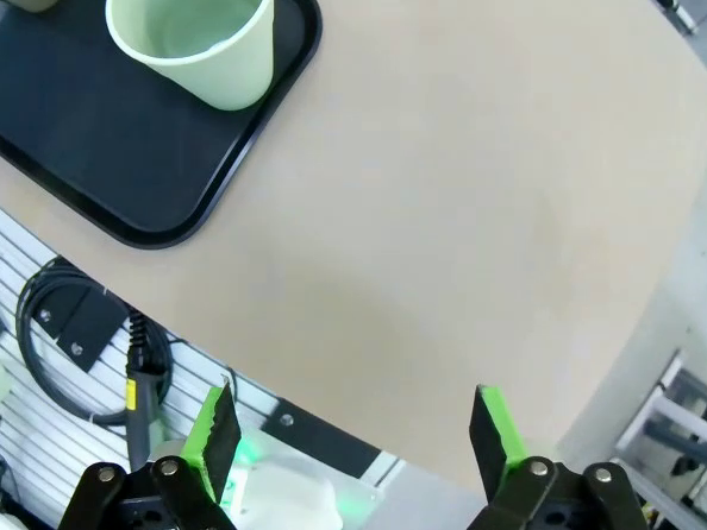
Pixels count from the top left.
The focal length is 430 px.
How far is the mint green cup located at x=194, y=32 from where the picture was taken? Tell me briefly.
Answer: Somewhere near 26.3 cm.
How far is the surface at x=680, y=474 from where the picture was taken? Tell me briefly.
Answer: Somewhere near 151.1 cm.
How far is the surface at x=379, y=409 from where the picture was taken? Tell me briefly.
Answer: Somewhere near 38.4 cm.
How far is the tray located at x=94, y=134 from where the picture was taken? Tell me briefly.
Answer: Somewhere near 31.9 cm.
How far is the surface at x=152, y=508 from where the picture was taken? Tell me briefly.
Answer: Somewhere near 8.4 cm.
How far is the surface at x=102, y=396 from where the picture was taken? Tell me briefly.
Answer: Somewhere near 49.7 cm.
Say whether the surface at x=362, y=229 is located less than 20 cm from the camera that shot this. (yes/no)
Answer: No.
